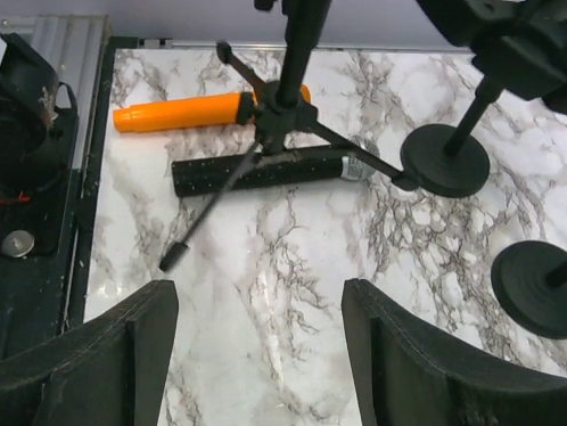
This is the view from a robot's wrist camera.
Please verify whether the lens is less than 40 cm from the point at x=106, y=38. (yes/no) no
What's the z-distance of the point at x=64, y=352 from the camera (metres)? around 0.084 m
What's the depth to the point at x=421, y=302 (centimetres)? around 45.3 cm
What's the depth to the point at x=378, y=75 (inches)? around 25.4 in
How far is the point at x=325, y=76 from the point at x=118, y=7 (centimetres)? around 31.1 cm
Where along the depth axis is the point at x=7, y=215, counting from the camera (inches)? around 17.8 in
